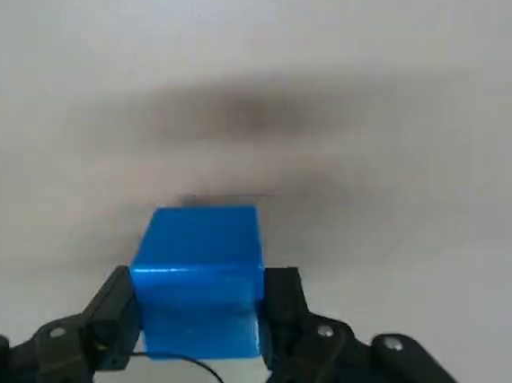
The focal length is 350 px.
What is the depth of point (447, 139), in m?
0.187
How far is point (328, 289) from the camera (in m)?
0.226
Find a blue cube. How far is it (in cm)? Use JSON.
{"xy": [198, 268], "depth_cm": 12.1}
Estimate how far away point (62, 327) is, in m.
0.102
